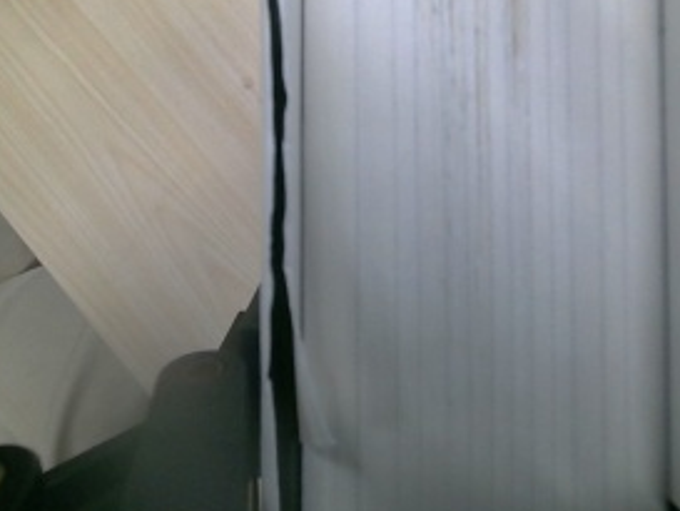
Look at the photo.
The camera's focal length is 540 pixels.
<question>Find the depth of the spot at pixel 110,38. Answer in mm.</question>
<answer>301</answer>
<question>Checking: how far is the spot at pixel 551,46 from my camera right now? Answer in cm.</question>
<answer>6.2</answer>
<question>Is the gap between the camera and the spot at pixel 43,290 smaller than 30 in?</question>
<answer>Yep.</answer>
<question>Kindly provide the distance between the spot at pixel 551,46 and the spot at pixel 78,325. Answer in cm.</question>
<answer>37.7</answer>
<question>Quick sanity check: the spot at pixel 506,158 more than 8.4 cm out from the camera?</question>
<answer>Nope.</answer>
